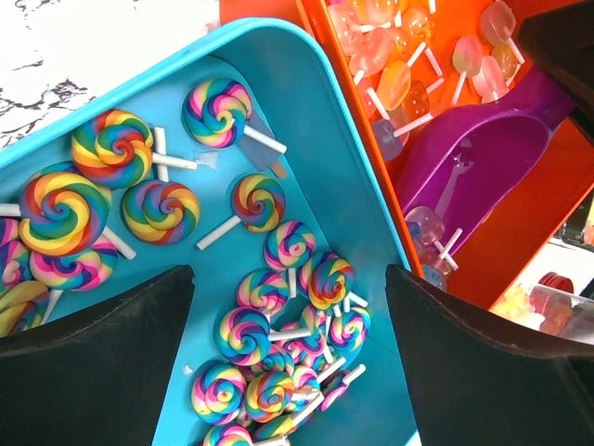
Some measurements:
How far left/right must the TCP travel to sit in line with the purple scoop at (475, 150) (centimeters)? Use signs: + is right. +10.4
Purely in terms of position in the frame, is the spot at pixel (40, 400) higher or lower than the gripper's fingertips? lower
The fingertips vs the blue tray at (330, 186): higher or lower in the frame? lower
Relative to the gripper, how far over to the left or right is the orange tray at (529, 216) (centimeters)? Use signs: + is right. +16.0
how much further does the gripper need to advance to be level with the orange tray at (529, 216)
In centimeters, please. 7.8
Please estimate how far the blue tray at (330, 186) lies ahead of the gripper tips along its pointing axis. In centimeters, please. 2.5
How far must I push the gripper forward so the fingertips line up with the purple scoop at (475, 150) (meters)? 0.080
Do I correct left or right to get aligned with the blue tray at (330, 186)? right
